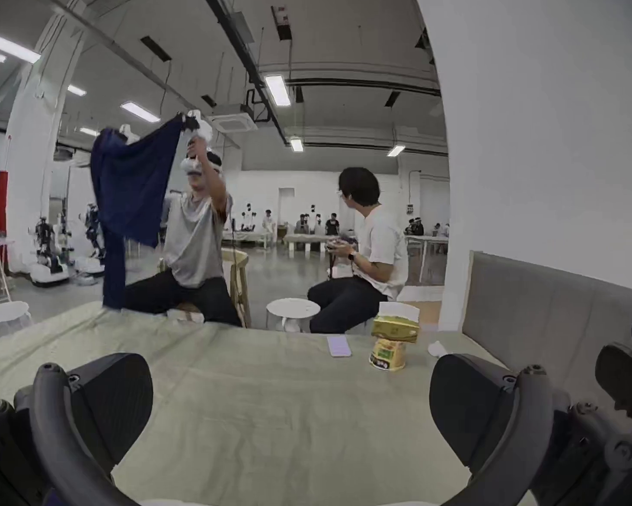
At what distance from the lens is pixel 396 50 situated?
4504 mm

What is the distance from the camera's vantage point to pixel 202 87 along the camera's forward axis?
6.06m

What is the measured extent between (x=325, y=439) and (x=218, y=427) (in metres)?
0.24

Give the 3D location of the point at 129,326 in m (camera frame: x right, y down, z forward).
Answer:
(-0.797, 0.335, 0.831)

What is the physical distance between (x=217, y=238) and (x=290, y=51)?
6077 mm

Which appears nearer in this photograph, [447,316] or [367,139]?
[447,316]

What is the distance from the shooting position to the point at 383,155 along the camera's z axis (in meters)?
8.70

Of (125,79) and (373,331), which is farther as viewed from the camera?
(125,79)

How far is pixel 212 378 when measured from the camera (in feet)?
2.08

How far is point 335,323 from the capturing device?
1.15 m

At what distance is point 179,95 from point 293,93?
3691mm

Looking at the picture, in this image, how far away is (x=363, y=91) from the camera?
6833 millimetres

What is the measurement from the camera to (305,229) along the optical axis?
879.0 cm

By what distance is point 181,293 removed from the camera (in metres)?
1.25

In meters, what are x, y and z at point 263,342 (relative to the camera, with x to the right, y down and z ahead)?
(-0.202, 0.353, 0.913)

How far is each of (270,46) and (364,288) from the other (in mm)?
6315

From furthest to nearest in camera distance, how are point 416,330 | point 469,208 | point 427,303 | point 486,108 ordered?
point 427,303, point 469,208, point 486,108, point 416,330

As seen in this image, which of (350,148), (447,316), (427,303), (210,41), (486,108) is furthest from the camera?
(350,148)

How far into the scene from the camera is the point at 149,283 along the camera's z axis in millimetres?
1152

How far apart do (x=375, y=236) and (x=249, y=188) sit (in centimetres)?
832.7

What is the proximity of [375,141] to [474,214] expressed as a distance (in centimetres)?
877.5

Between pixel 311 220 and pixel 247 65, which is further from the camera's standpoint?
pixel 311 220

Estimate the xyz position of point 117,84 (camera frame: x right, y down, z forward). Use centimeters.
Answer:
(-588.3, -508.0, 453.7)
